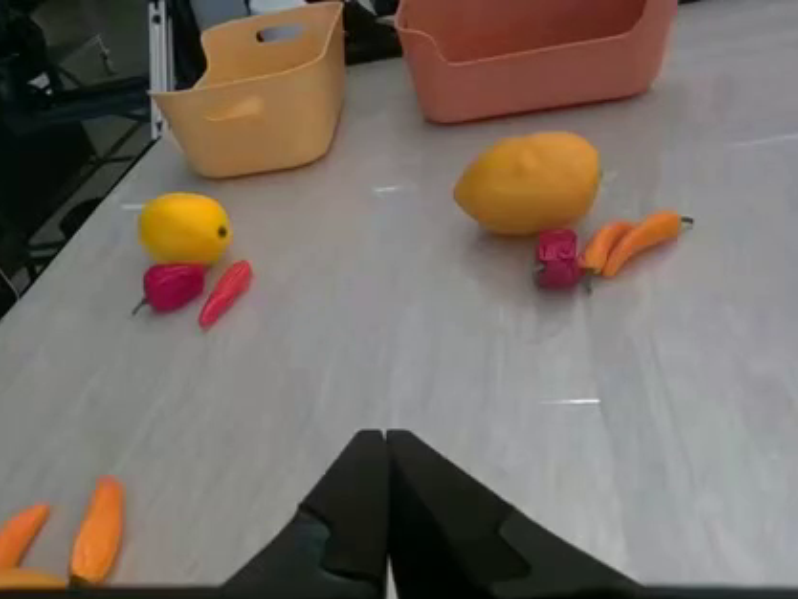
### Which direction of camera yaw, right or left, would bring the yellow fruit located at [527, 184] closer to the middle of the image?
right

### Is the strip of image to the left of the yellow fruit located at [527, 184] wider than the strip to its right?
yes

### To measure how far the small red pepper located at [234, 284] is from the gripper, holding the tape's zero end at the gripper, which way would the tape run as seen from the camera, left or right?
left

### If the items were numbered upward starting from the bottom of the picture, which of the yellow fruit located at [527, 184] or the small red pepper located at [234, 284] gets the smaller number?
the small red pepper

